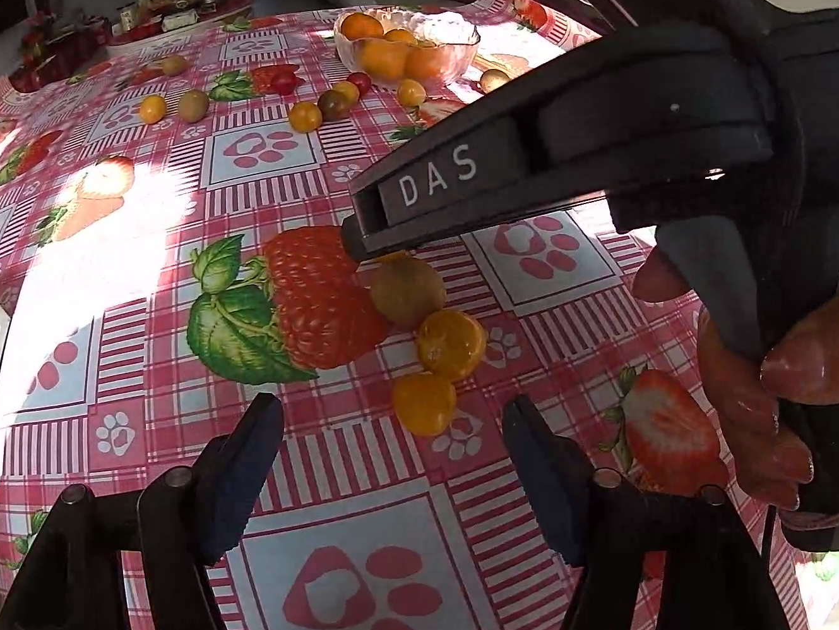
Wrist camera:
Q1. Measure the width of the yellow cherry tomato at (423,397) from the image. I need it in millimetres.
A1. In reality, the yellow cherry tomato at (423,397) is 20 mm wide.

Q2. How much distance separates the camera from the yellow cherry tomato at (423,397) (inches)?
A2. In camera coordinates, the yellow cherry tomato at (423,397) has a depth of 4.6 in.

